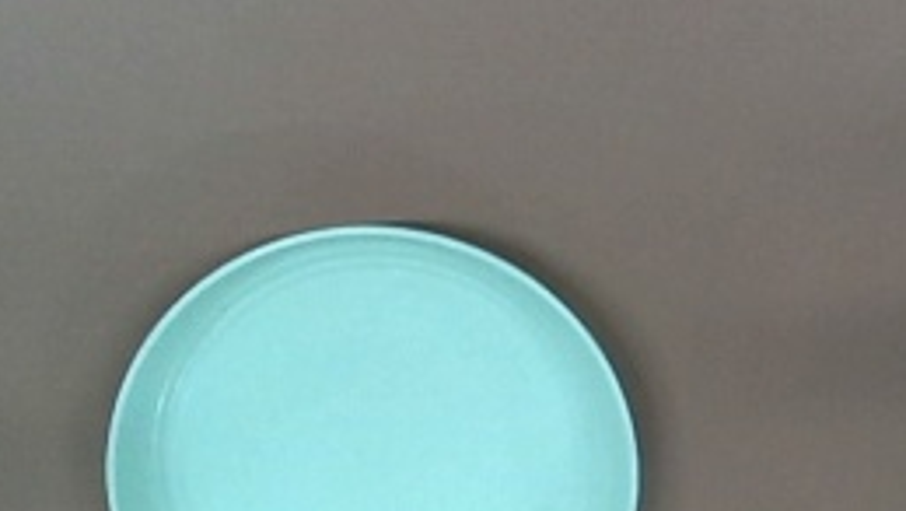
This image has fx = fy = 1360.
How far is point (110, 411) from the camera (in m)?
0.527
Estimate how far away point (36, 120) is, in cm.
50.1
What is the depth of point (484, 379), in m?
0.523
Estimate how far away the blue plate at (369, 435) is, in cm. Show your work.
Real size: about 19.8 cm
Edges: (110, 472), (634, 472)
Size in the image = 634 - 110 = 524 px
Depth = focal length * real size / size in the image = 1360 * 19.8 / 524 = 51.4 cm
